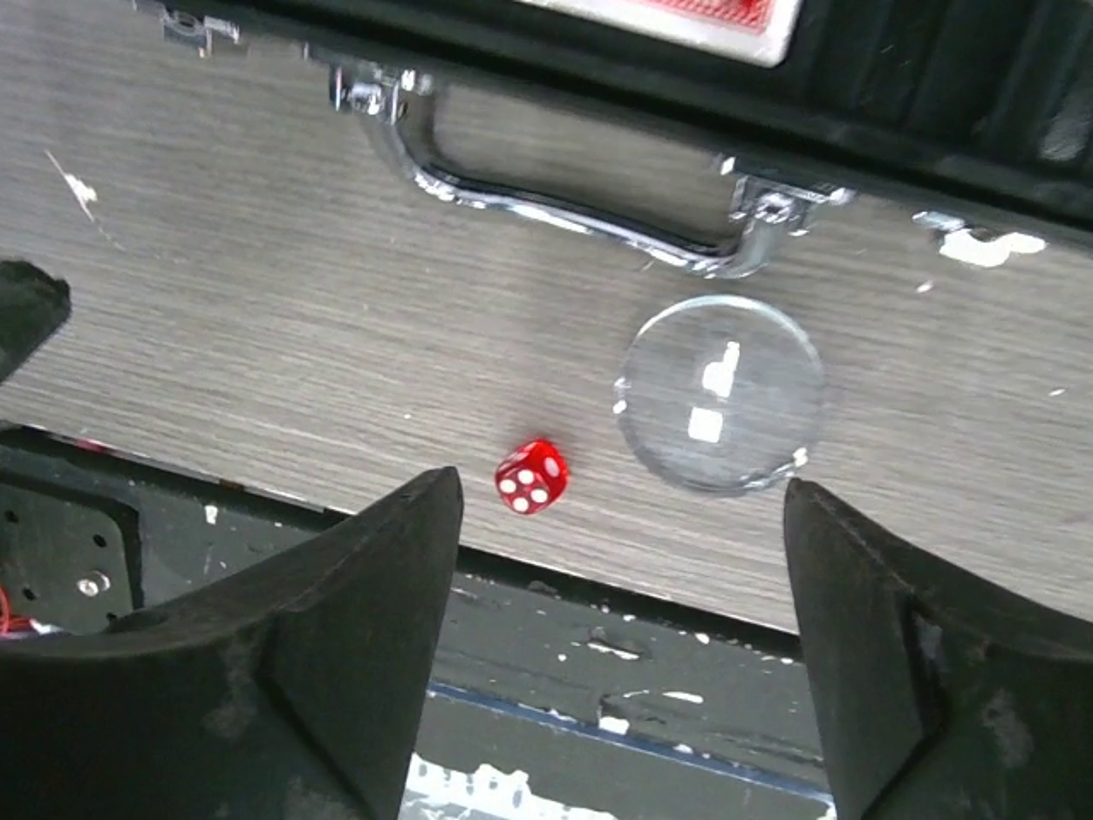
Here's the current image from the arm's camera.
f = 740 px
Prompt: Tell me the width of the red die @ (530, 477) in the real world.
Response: approx. 2.3 centimeters

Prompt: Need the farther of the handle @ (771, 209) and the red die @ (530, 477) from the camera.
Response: the red die

